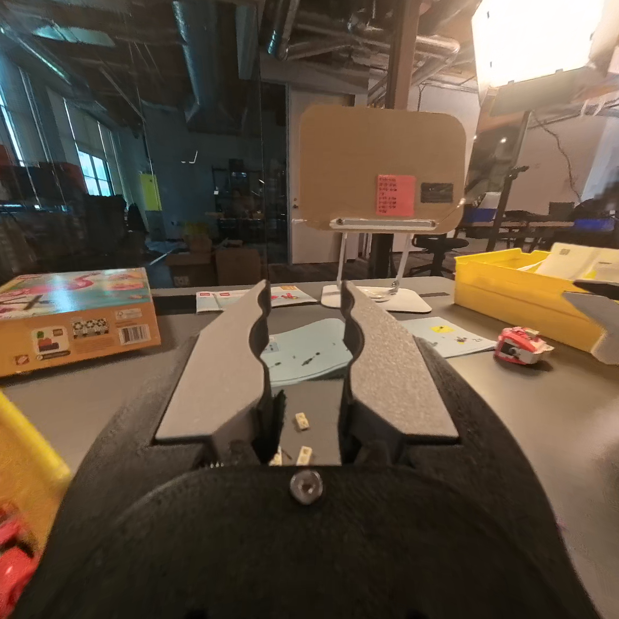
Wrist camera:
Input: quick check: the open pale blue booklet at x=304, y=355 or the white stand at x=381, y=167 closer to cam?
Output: The open pale blue booklet.
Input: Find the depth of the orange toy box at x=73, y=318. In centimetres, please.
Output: About 30.9 cm.
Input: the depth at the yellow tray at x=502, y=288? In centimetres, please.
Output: About 46.9 cm.
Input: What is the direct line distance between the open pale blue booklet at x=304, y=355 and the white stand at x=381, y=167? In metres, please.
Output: About 0.409 m.
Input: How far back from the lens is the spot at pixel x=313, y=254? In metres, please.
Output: About 4.326 m.
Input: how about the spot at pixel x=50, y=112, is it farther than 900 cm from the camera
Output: No.
